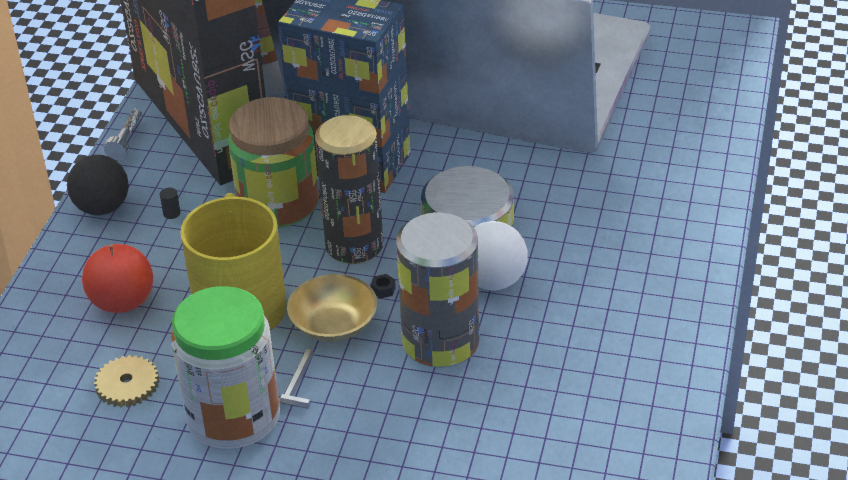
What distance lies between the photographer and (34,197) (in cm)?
217.8

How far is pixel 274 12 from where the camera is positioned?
62.89 inches

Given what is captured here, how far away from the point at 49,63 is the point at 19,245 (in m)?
0.979

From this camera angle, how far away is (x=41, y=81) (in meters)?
3.017

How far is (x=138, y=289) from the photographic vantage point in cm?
143.7

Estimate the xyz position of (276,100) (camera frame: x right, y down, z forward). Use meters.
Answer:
(-0.135, -0.128, 1.523)

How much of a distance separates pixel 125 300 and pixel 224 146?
0.670 feet

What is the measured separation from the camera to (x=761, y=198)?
6.713 ft

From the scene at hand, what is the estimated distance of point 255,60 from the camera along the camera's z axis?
5.010 ft

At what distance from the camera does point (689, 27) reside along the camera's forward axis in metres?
1.766

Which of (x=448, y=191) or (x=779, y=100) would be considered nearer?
(x=448, y=191)

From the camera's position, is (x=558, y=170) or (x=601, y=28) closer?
(x=558, y=170)

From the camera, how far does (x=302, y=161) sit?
1502 millimetres

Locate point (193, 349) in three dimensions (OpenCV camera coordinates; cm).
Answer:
(-17.6, 8.3, 126.9)

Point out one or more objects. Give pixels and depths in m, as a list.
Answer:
- box (350, 70): 1.493 m
- laptop (513, 66): 1.544 m

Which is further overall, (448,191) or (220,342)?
(448,191)

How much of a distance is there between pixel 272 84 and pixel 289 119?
0.198 m

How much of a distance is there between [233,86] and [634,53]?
0.435 m
